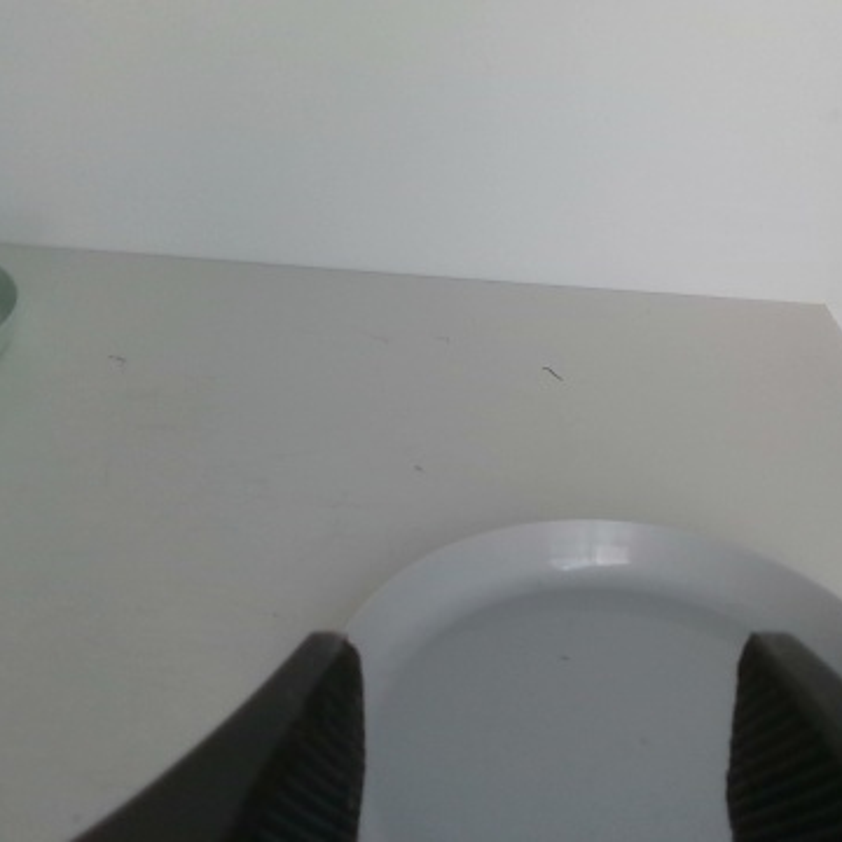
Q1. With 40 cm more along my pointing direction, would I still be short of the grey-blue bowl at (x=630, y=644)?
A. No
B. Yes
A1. A.

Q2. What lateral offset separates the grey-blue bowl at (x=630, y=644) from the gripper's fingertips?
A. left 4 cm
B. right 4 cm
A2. B.

